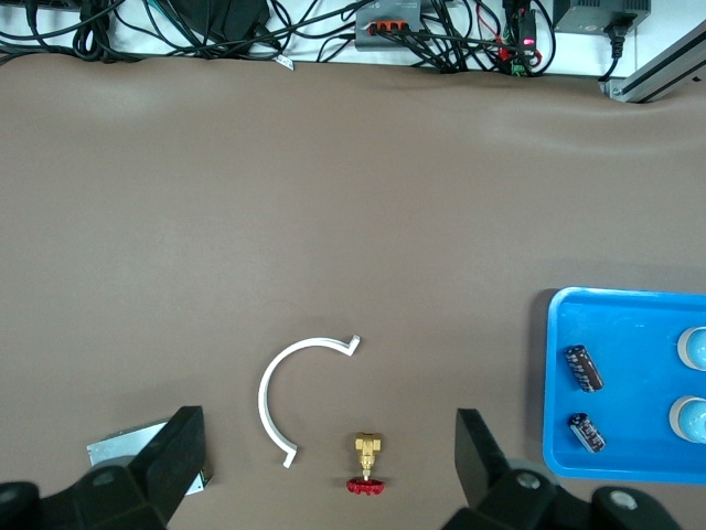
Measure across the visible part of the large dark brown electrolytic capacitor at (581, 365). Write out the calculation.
Real span ≈ 6.5 cm
Edge pixels: (572, 347), (595, 390)
Apparent span = √((595 − 572)² + (390 − 347)²) = 49 px
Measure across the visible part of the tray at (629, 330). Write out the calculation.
Real span ≈ 26.3 cm
Edge pixels: (623, 479), (631, 290)
Apparent span = √((631 − 623)² + (479 − 290)²) = 189 px
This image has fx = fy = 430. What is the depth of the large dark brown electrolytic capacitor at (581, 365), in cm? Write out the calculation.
Distance from the camera = focal length × real span ÷ apparent span = 430 × 6.5 ÷ 49 = 57.0 cm
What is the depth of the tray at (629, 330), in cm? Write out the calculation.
Distance from the camera = focal length × real span ÷ apparent span = 430 × 26.3 ÷ 189 = 59.8 cm
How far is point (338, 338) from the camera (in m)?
0.609
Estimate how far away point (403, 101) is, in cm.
63.7
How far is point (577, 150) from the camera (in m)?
0.644
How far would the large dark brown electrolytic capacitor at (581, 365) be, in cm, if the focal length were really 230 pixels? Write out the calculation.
Distance from the camera = focal length × real span ÷ apparent span = 230 × 6.5 ÷ 49 = 30.5 cm
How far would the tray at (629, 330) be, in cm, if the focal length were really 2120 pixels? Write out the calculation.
Distance from the camera = focal length × real span ÷ apparent span = 2120 × 26.3 ÷ 189 = 295.0 cm
